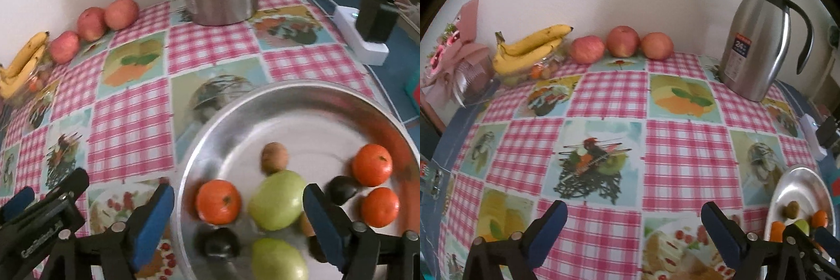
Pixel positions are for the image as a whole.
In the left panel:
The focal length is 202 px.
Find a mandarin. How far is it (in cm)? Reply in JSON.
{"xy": [218, 201], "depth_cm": 14.4}
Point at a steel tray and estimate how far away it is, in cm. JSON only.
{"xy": [304, 86], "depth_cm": 18.1}
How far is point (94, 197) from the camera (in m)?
0.18
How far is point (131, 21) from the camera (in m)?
0.32
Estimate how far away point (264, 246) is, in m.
0.13
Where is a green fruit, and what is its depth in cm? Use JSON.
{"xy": [278, 201], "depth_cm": 13.7}
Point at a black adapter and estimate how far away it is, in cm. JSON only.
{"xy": [374, 19], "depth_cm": 17.7}
